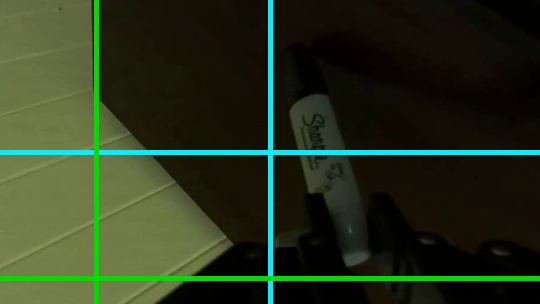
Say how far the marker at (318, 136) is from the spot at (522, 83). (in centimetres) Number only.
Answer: 8.9
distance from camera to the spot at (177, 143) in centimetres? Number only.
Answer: 43.0
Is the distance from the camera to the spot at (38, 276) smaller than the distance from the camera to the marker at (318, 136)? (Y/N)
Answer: N
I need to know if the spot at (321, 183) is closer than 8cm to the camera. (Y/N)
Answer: N
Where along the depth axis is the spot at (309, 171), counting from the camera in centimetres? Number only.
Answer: 18.5
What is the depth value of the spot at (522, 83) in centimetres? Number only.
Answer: 18.8
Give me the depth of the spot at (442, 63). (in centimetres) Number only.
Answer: 20.9
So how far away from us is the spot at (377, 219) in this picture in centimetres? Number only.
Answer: 15.3
